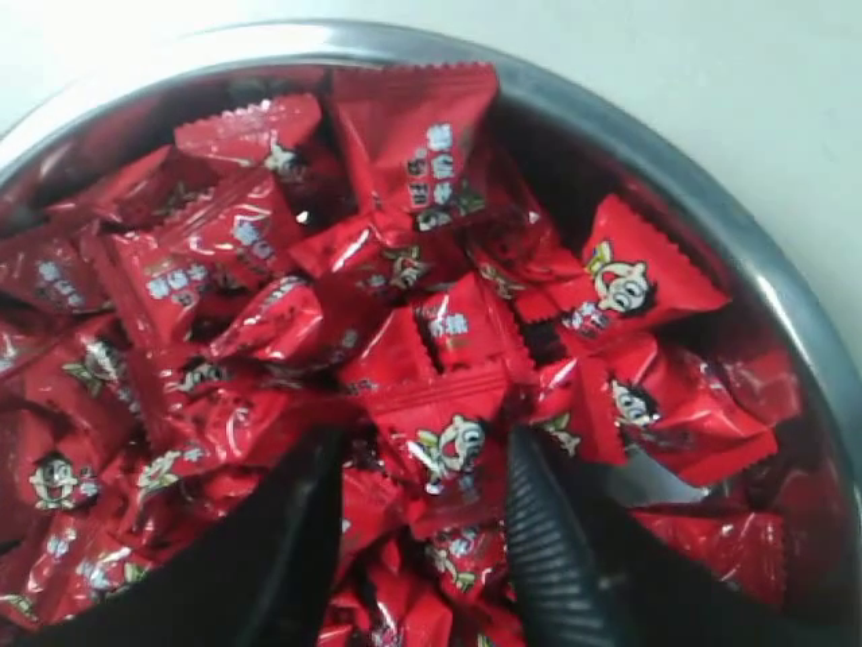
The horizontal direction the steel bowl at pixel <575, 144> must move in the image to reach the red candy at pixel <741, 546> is right.
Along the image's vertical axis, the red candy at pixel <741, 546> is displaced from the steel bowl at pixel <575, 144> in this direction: down.
